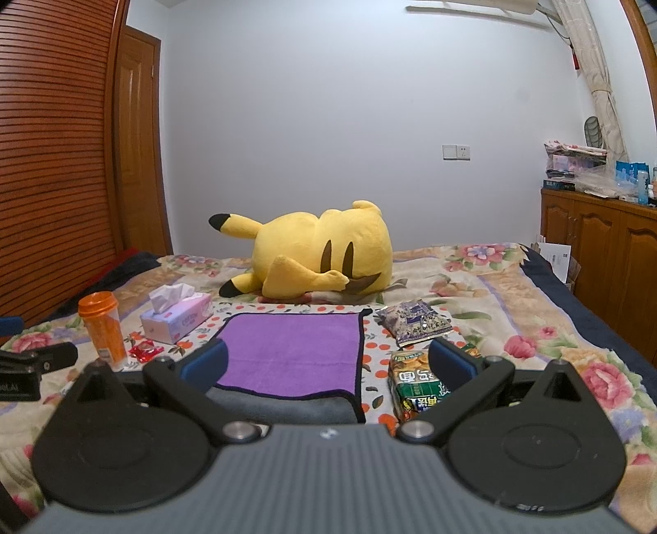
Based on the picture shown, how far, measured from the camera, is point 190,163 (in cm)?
191.1

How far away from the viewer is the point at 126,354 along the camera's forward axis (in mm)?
476

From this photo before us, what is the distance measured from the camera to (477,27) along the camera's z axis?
1349 millimetres

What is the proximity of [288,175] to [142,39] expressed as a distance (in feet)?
5.29

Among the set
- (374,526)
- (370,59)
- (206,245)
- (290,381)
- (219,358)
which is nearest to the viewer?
(374,526)

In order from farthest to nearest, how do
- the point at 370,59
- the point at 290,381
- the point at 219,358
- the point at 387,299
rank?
the point at 370,59 > the point at 387,299 > the point at 290,381 > the point at 219,358

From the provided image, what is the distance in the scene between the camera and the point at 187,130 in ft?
6.05

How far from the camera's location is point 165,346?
0.54 meters

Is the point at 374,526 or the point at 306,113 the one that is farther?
the point at 306,113

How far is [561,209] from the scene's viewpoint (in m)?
1.36

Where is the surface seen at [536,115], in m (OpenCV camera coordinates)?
(1.339, -0.997, 1.449)

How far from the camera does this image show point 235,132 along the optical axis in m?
1.81

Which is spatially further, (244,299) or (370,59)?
(370,59)

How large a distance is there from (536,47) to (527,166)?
924 mm

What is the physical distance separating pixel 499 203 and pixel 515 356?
1523mm

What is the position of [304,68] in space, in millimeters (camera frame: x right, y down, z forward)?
(-163, -1270, 1624)

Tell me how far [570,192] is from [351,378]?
1619mm

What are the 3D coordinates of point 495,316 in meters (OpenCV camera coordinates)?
(0.375, 0.106, 0.614)

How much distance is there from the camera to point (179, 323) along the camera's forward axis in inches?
22.45

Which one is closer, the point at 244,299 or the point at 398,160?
the point at 244,299

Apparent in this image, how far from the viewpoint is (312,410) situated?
0.35m

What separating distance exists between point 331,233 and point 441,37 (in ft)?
5.50

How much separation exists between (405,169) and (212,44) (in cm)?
165.5
